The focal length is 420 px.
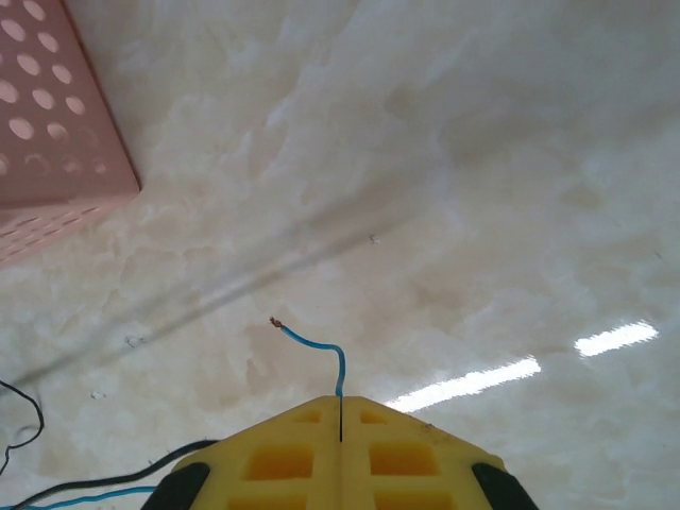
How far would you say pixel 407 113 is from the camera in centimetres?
16.8

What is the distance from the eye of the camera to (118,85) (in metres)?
0.206

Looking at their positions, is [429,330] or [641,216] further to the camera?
[429,330]

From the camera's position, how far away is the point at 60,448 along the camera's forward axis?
27.5cm

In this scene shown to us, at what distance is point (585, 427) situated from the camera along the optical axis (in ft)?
0.558

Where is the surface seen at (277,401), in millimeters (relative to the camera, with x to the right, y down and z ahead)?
(-32, 73, 214)

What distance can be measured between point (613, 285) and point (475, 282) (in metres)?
0.050

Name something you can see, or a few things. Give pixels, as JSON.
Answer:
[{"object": "blue cable", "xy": [313, 344]}]

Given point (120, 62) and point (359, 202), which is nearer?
point (359, 202)

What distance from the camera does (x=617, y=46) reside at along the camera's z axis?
5.62 inches

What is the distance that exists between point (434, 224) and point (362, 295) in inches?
1.77

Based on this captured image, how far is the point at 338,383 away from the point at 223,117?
13.6 centimetres

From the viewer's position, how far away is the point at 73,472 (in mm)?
275

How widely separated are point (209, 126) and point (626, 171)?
0.174m

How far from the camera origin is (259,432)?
0.074 meters

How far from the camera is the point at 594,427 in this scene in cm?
16.9

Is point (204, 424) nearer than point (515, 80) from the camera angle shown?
No

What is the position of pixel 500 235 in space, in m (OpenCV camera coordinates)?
(0.064, -0.010, 0.166)
